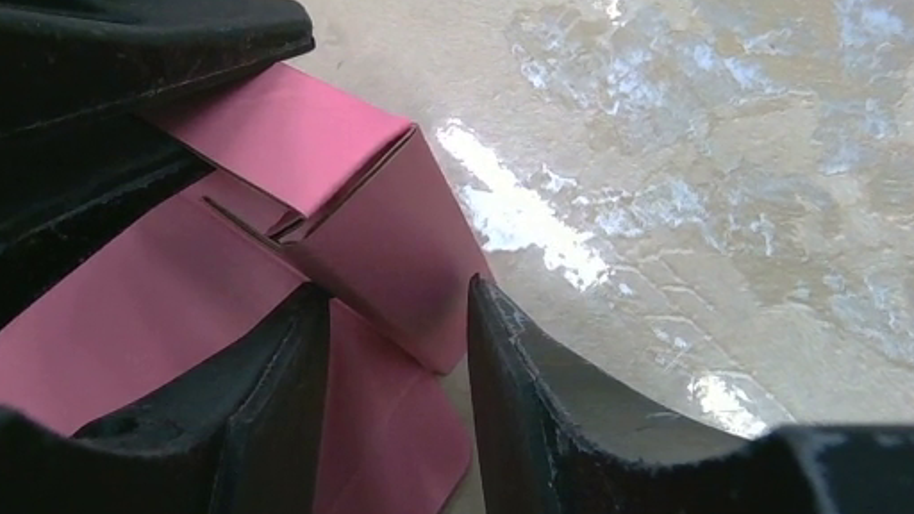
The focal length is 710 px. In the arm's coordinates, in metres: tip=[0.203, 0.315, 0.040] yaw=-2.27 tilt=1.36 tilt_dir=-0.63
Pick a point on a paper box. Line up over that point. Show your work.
Paper box: pixel (325, 190)
Spot straight below the gripper: (395, 293)
Gap right in the picture: about 0.008 m (as if seen from straight overhead; perspective puts the point's pixel left of the landing spot)
Gap up in the picture: about -0.005 m (as if seen from straight overhead; perspective puts the point's pixel above the landing spot)
Picture right, in the arm's axes = (cos(yaw), sin(yaw)) = (cos(-2.27), sin(-2.27)) = (-0.644, -0.765)
Picture up, in the arm's axes = (-sin(yaw), cos(yaw)) = (0.765, -0.644)
Move = gap right * picture right + gap up * picture up = 0.008 * (-0.644, -0.765) + (-0.005) * (0.765, -0.644) = (-0.009, -0.003) m
New position = tip + move = (0.203, 0.315) + (-0.009, -0.003) = (0.194, 0.312) m
Distance to move = sqrt((-0.009)^2 + (-0.003)^2) = 0.009 m
Lined up before the move (within 0.02 m)? 0.009 < 0.02, so yes
